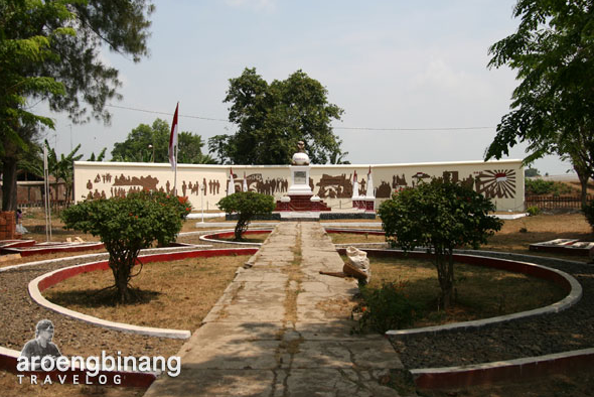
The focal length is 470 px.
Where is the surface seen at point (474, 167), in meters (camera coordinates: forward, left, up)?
(27.56, -10.35, 1.79)

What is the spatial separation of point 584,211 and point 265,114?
81.7 feet

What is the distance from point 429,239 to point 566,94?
379 centimetres

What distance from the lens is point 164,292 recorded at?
23.2 ft

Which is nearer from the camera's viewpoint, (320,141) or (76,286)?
(76,286)

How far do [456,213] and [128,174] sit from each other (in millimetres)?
22122

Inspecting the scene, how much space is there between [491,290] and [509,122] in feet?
8.38

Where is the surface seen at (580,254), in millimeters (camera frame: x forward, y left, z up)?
(10597, -6364, -1255)

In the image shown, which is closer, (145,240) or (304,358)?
(304,358)

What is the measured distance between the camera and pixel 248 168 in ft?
95.9

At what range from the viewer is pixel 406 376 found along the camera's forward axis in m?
3.45

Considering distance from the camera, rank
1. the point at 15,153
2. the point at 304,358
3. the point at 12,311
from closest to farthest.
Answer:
the point at 304,358 → the point at 12,311 → the point at 15,153

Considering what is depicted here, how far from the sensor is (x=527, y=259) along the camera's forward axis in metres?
9.90

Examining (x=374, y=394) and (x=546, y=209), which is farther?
(x=546, y=209)

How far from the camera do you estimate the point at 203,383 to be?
10.8 ft

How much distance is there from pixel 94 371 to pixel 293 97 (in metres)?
33.9

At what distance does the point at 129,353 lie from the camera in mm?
4000

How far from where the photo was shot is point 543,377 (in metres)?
3.65

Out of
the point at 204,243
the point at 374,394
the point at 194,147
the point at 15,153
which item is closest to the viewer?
the point at 374,394

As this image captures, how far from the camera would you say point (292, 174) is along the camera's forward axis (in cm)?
2558

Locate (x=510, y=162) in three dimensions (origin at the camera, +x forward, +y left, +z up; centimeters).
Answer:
(2675, -1210, 202)

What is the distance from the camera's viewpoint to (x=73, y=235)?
16268 mm

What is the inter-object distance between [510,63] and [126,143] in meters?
65.9
